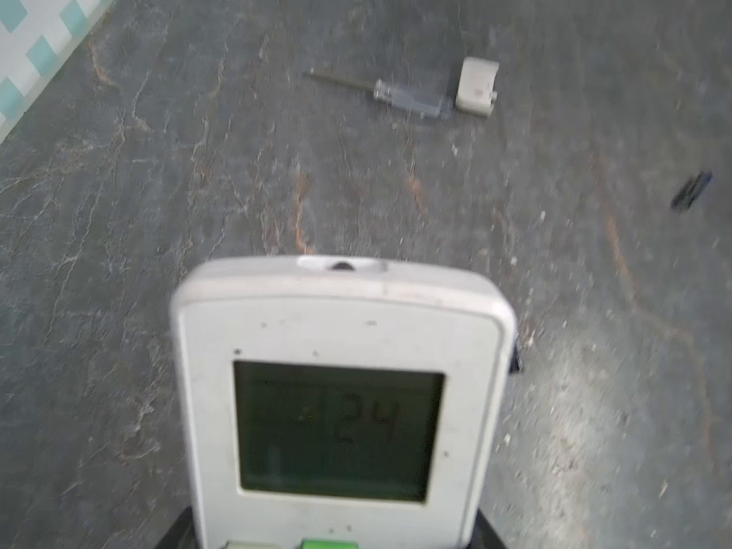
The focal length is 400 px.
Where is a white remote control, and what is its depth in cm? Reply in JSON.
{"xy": [341, 360], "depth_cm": 6.3}
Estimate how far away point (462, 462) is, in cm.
6.8
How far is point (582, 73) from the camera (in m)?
0.406
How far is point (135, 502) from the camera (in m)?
0.262
